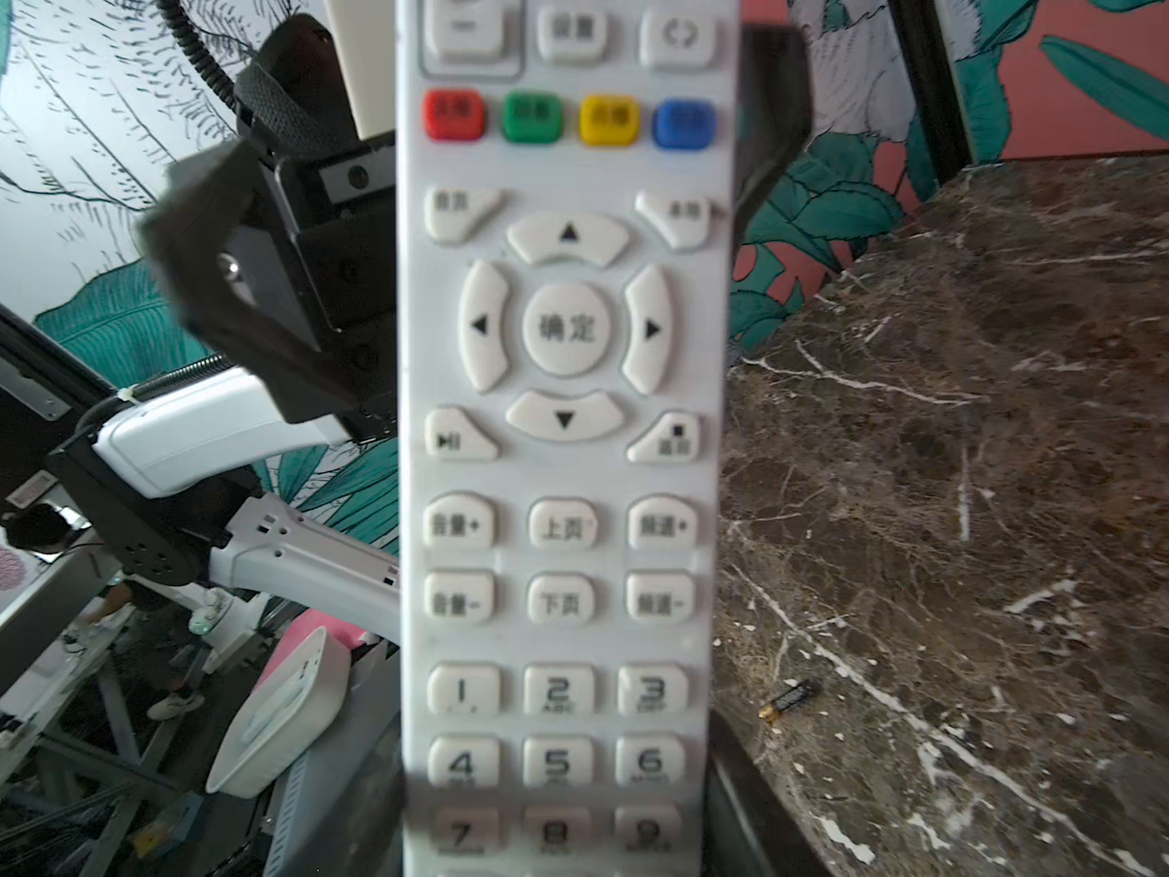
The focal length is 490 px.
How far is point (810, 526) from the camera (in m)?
0.44
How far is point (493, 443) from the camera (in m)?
0.07
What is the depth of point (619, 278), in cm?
6.4
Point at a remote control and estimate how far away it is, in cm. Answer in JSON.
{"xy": [567, 104], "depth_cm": 6.1}
